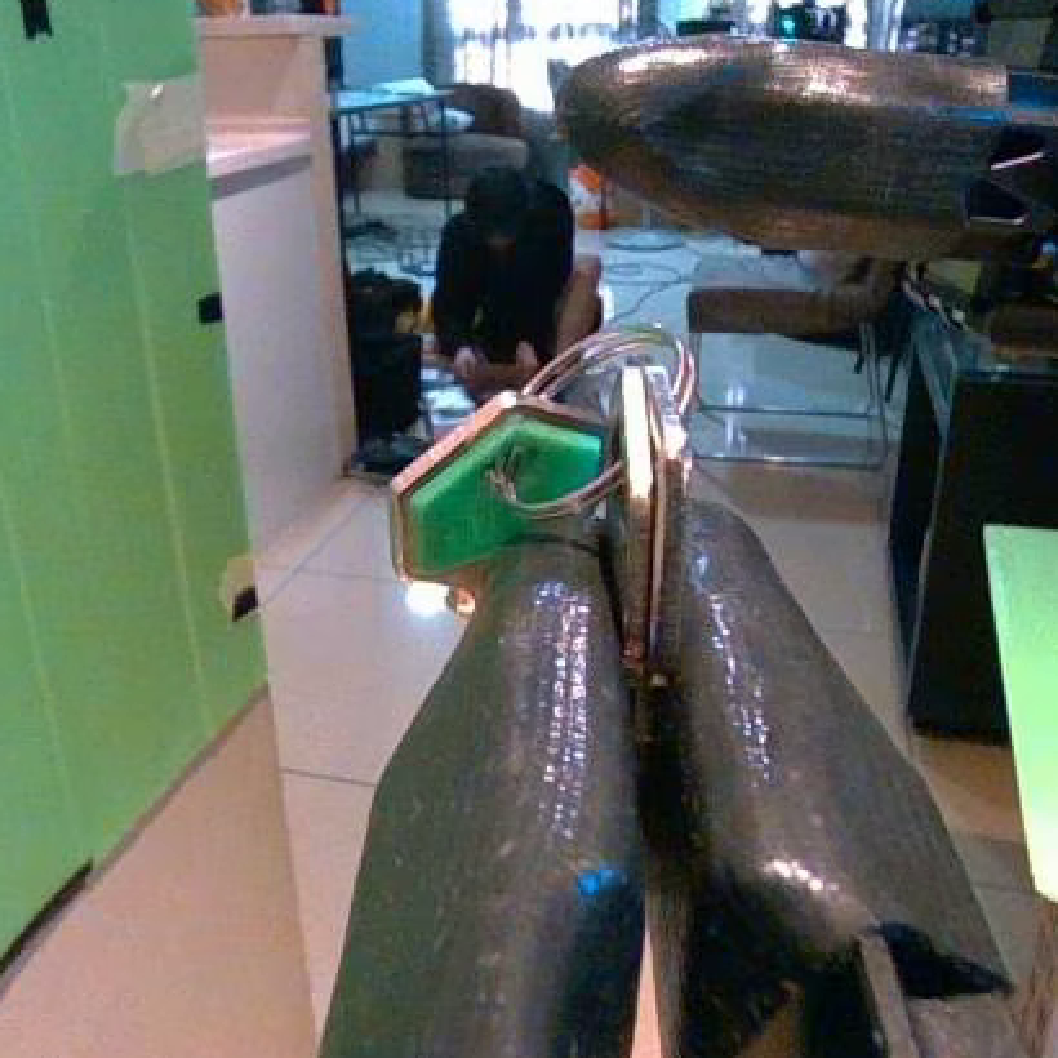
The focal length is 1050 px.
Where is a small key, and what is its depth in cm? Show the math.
Pixel: (450, 514)
Edges: (393, 560), (577, 410)
Apparent size = √((577 - 393)² + (560 - 410)²) = 237 px
Real size ≈ 2.2 cm
Depth = focal length · real size / apparent size = 1050 · 2.2 / 237 = 9.7 cm
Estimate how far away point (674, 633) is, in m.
0.075
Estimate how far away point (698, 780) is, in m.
0.065
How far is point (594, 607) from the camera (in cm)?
7.7
